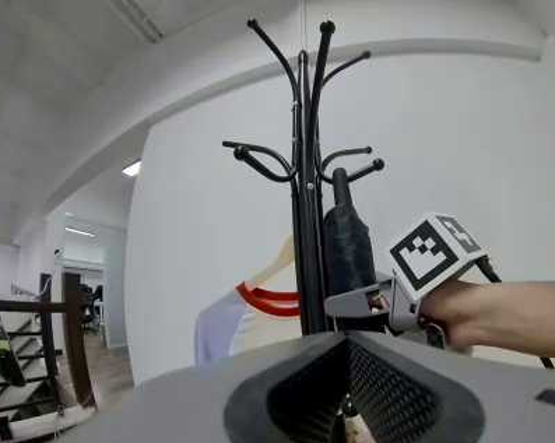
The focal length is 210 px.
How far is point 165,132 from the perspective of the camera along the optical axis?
124.3 centimetres

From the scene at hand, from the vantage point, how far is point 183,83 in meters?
1.239

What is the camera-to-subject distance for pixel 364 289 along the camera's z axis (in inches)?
8.51

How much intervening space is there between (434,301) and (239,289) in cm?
32.2

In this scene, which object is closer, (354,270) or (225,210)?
(354,270)

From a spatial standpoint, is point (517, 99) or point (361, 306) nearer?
point (361, 306)

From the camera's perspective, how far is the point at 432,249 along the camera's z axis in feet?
0.511

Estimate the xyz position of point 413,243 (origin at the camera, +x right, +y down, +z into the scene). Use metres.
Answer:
(0.128, 0.022, 0.173)

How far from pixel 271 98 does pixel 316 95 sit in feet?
2.409

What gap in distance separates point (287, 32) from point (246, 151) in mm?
1181

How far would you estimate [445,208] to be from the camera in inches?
20.04

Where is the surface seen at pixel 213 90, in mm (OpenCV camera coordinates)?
(-392, -716, 1107)

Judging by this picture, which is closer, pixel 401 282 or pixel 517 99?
pixel 401 282

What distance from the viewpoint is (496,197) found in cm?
43.6

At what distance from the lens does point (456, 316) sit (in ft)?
0.472

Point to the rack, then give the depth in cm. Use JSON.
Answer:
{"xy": [308, 144], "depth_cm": 36.1}

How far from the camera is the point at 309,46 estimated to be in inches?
34.06

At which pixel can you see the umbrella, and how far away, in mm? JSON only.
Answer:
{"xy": [347, 242], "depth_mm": 277}

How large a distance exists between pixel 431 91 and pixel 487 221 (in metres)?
0.583
